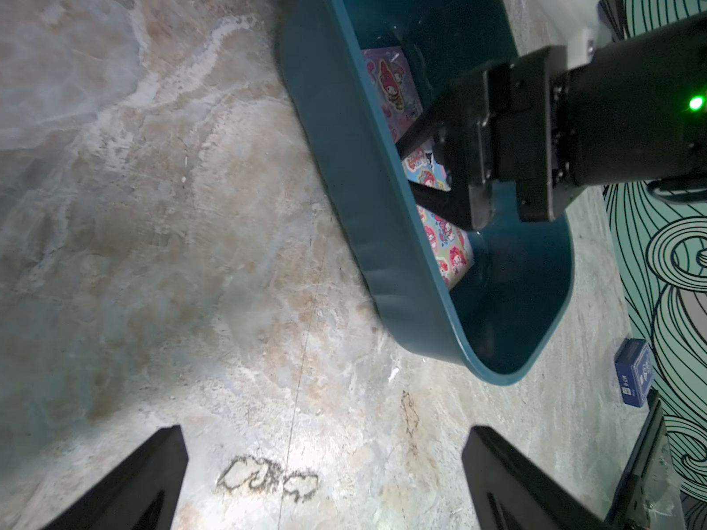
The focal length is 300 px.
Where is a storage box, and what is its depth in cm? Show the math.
Location: (635, 372)
Edges: (631, 339), (638, 407)
Span in the image = √((638 − 631)² + (407 − 339)²) = 68 px
Physical span ≈ 10.1 cm
Depth = focal length × physical span ÷ span in the image = 300 × 10.1 ÷ 68 = 44.6 cm
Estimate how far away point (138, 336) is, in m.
0.127
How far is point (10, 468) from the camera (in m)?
0.103
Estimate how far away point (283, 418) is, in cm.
15.8
